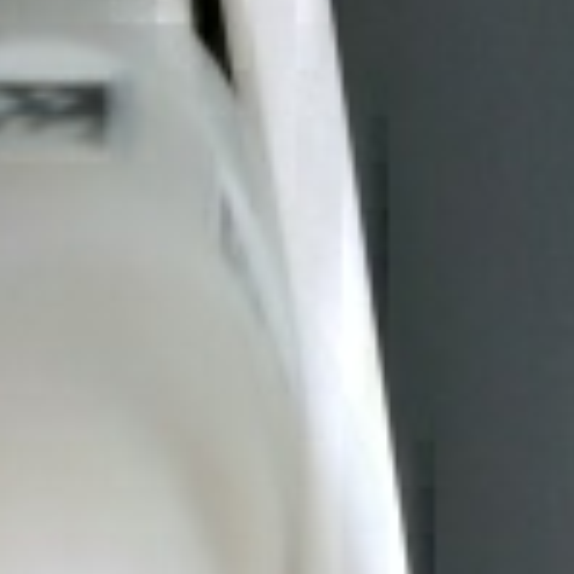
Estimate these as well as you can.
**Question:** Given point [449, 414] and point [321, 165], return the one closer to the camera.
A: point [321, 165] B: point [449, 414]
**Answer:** A

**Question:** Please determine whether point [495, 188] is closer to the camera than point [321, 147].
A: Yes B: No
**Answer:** B

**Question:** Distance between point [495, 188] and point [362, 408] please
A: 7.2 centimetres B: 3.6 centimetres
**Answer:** A

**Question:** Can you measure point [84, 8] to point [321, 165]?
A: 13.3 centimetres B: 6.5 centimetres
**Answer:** B

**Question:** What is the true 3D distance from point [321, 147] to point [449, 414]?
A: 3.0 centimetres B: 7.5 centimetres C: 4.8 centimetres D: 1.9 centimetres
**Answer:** B

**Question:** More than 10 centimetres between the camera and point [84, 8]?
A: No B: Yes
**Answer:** B

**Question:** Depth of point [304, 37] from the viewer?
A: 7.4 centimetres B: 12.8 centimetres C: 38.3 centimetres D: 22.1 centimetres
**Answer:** D

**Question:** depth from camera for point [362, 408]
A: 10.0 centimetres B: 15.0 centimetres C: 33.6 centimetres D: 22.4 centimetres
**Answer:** D

